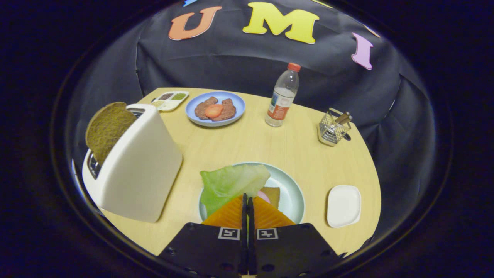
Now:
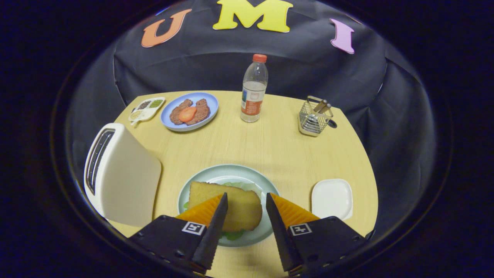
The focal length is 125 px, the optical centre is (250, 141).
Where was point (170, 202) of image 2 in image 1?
[186, 196]
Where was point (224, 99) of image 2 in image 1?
[249, 101]
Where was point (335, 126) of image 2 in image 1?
[349, 138]
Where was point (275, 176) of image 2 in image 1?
[296, 178]
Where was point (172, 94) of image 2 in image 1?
[196, 90]
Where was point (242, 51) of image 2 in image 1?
[268, 57]
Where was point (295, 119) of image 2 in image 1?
[314, 129]
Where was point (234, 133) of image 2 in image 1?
[260, 134]
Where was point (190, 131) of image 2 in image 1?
[216, 127]
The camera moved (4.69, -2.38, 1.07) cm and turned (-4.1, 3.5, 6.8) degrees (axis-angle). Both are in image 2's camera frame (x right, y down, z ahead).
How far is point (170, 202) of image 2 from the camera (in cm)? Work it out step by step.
Match in image 1: (186, 196)
Lens distortion: too large to triangulate
Estimated depth ~ 19.7 cm
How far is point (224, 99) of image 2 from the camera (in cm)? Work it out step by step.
Match in image 1: (249, 101)
Lens distortion: too large to triangulate
Estimated depth ~ 46.8 cm
